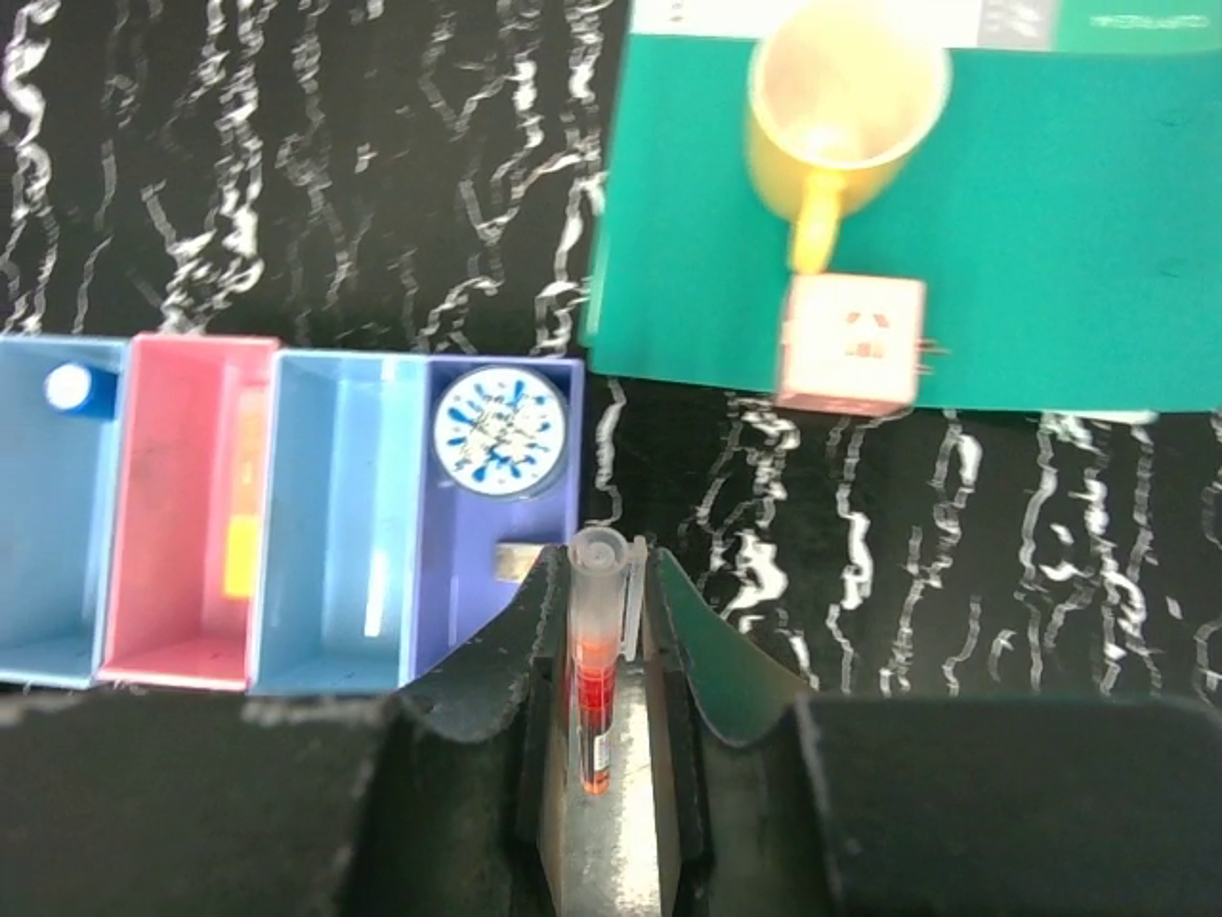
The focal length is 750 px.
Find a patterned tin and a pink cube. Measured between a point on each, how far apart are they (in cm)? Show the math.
Patterned tin: at (503, 425), depth ≈ 34.9 cm
Pink cube: at (854, 344), depth ≈ 35.3 cm
Gap in the image plane ≈ 17.0 cm
Depth gap = 35.3 - 34.9 = 0.4 cm
Distance = √(gap in the image plane² + depth gap²) = √(17.0² + 0.4²) = 17.0 cm
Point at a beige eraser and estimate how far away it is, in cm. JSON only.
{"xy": [512, 562], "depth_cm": 39.4}
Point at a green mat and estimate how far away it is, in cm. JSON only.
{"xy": [1089, 230], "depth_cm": 38.5}
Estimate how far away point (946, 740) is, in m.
0.033
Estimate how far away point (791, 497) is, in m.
0.413
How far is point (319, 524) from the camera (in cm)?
41.1
